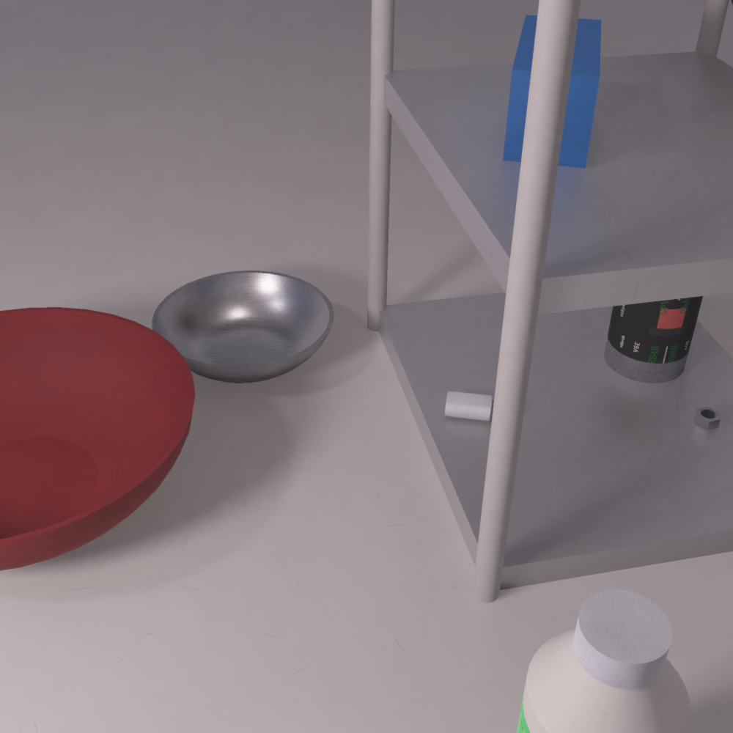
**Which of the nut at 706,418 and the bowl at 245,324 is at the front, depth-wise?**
The nut, I think.

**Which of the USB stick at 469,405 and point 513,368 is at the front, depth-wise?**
Point 513,368, I think.

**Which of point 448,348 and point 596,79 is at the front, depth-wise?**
Point 596,79, I think.

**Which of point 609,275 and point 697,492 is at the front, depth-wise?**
Point 609,275, I think.

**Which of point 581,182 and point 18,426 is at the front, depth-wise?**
Point 581,182, I think.

